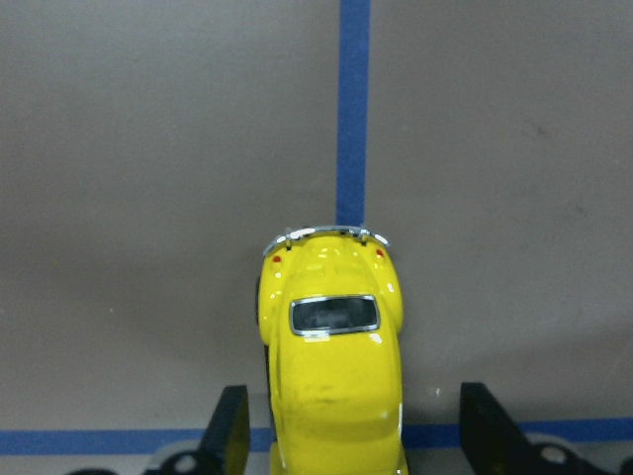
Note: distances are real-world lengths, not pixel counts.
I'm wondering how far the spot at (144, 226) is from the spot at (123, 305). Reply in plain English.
It's about 30 mm.
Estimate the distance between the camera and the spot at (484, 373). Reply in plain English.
That's 174 mm.
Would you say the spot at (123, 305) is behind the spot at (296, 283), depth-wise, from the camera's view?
yes
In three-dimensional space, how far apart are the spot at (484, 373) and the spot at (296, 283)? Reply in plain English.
About 87 mm, straight-line.
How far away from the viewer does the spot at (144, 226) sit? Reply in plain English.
It's about 159 mm away.
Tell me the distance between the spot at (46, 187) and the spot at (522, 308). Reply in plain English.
roughly 174 mm
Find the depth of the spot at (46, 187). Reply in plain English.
156 mm or so.
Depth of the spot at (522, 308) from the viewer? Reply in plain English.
Around 171 mm.
